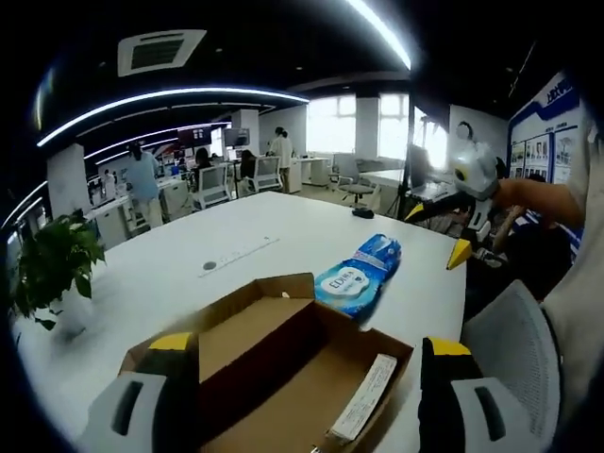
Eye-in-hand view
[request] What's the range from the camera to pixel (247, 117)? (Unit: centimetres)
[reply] 496.1 centimetres.
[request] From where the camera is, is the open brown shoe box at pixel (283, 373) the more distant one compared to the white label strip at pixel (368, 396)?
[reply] Yes.
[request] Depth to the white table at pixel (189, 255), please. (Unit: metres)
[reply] 0.548 metres.
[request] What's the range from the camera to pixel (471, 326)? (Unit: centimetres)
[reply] 27.9 centimetres.
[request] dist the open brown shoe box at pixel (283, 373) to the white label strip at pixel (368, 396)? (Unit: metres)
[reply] 0.134 metres.
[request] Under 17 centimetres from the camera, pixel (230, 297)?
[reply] No.
